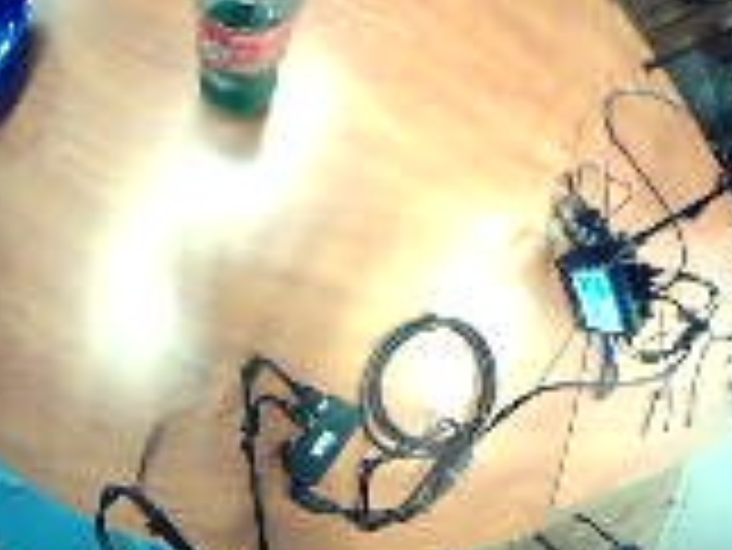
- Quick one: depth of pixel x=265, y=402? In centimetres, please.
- About 32.5 cm from the camera.
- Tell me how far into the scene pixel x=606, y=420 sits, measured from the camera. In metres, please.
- I'd estimate 0.501 m.
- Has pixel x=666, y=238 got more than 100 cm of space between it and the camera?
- no
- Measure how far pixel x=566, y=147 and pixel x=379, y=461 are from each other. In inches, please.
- My estimate is 19.6 in.
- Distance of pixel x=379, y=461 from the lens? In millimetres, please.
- Looks like 310 mm.
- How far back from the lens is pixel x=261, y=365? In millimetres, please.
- 308 mm, roughly.
